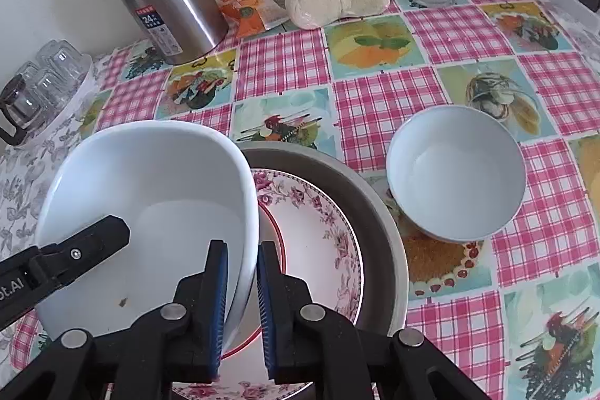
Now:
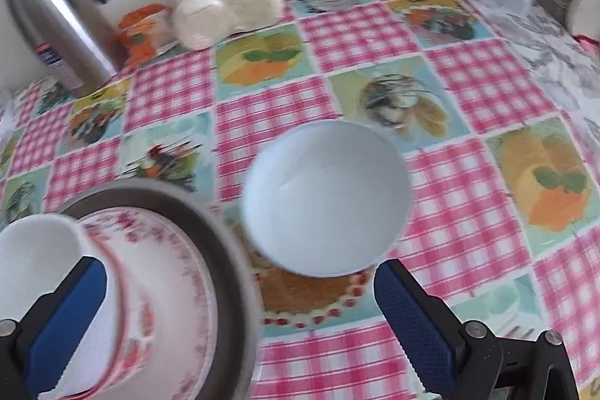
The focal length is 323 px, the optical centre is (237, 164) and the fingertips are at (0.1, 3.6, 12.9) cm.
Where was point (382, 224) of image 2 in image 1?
[500, 202]
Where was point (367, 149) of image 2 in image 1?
[487, 135]
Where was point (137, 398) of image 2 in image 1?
[260, 364]
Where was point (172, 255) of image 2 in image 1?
[315, 217]
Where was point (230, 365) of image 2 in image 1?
[370, 327]
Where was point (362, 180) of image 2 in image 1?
[480, 163]
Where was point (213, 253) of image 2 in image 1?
[360, 216]
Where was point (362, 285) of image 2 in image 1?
[473, 258]
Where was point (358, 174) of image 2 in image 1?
[476, 157]
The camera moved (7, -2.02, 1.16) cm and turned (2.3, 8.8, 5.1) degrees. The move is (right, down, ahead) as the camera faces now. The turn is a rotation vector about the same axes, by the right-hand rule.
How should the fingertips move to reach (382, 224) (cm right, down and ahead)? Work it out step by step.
In image 1: (500, 202)
Lens distortion: too large to triangulate
Depth by eye: about 19.6 cm
Right of the camera: about 9.6 cm
Down from the camera: about 3.9 cm
Offset = (right, down, depth) - fingertips = (9.6, 3.9, 19.6) - (0.1, 3.6, 12.9) = (9.5, 0.3, 6.7) cm
Is that point where the fingertips would close? no
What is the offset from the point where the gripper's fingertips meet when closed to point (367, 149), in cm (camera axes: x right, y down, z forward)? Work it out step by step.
In image 1: (487, 135)
Lens distortion: too large to triangulate
Depth by eye: about 22.0 cm
Right of the camera: about 9.4 cm
Down from the camera: about -1.1 cm
Offset = (right, down, depth) - fingertips = (9.4, -1.1, 22.0) - (0.1, 3.6, 12.9) = (9.3, -4.7, 9.1) cm
Is that point where the fingertips would close? no
